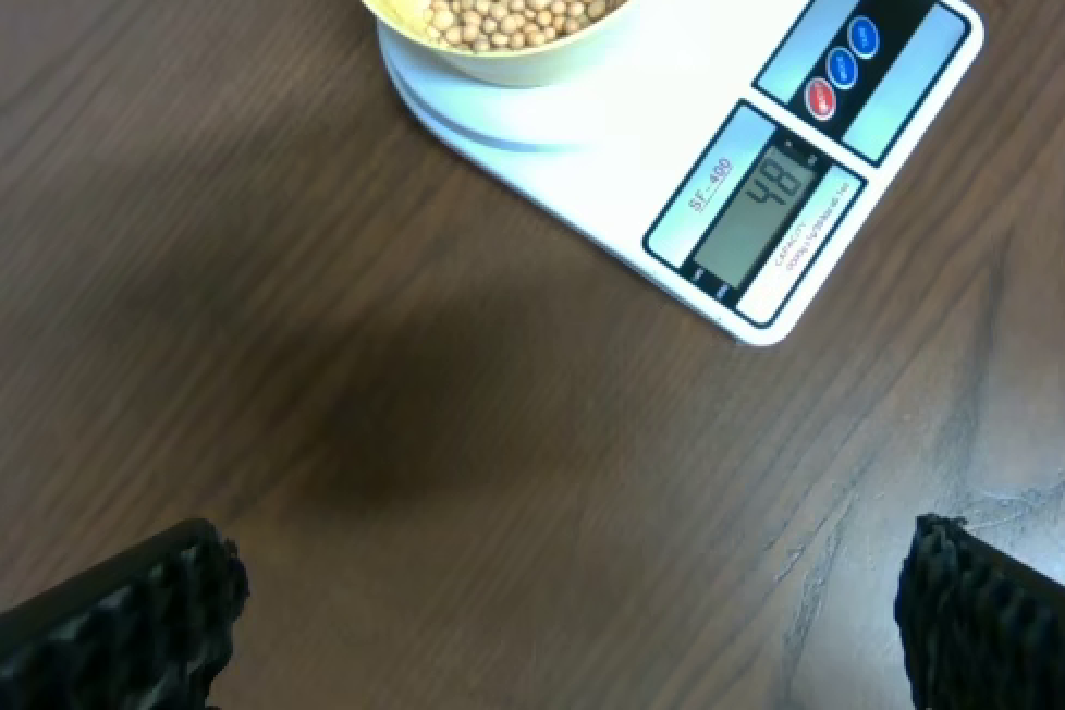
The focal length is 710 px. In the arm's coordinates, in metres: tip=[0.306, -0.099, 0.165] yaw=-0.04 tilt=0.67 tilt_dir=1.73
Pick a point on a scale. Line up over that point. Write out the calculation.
Scale: at (713, 153)
Where the gripper would land: (643, 504)
Error right in the image ≈ 0.028 m
Error up in the image ≈ 0.126 m
Image right, in the arm's axes = (cos(yaw), sin(yaw)) = (cos(-0.04), sin(-0.04)) = (0.999, -0.040)
Image up, in the arm's axes = (-sin(yaw), cos(yaw)) = (0.040, 0.999)
Move = error right × image right + error up × image up = 0.028 × (0.999, -0.040) + 0.126 × (0.040, 0.999) = (0.033, 0.125) m
Goal = tip + move = (0.306, -0.099) + (0.033, 0.125) = (0.339, 0.026) m
Distance to move = √(0.033² + 0.125²) = 0.129 m
Lined up before the move (within 0.02 m)? 0.129 ≥ 0.02, so no
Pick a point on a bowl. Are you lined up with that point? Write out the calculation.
Bowl: at (554, 59)
Where the gripper would land: (643, 504)
Error right in the image ≈ -0.023 m
Error up in the image ≈ 0.137 m
Image right, in the arm's axes = (cos(yaw), sin(yaw)) = (cos(-0.04), sin(-0.04)) = (0.999, -0.040)
Image up, in the arm's axes = (-sin(yaw), cos(yaw)) = (0.040, 0.999)
Move = error right × image right + error up × image up = -0.023 × (0.999, -0.040) + 0.137 × (0.040, 0.999) = (-0.017, 0.138) m
Goal = tip + move = (0.306, -0.099) + (-0.017, 0.138) = (0.289, 0.039) m
Distance to move = √((-0.017)² + 0.138²) = 0.139 m
Lined up (within 0.02 m)? 0.139 ≥ 0.02, so no
